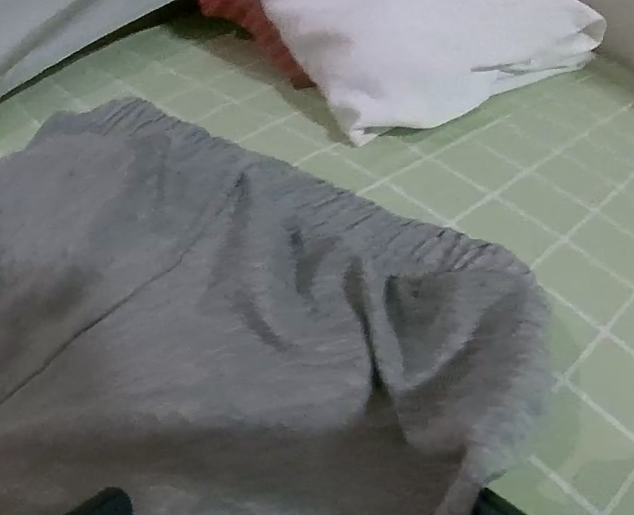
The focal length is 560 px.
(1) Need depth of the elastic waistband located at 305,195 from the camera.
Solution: 25.0 cm.
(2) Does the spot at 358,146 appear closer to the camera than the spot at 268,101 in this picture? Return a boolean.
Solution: True
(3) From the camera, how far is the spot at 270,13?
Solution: 34.0 cm.
